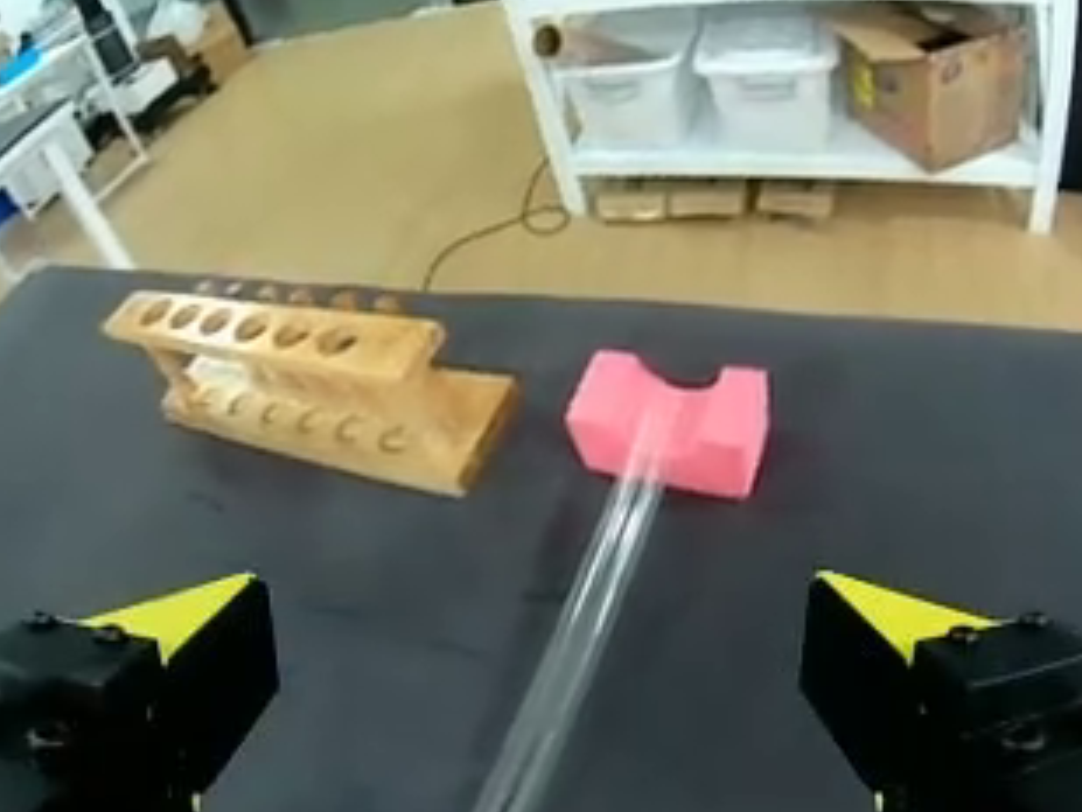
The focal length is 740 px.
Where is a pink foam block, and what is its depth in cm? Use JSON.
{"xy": [716, 446], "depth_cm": 29.3}
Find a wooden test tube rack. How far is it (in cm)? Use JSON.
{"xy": [348, 358], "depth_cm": 31.1}
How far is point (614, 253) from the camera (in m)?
1.730
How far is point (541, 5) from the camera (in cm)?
146.5
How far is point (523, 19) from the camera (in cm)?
151.6
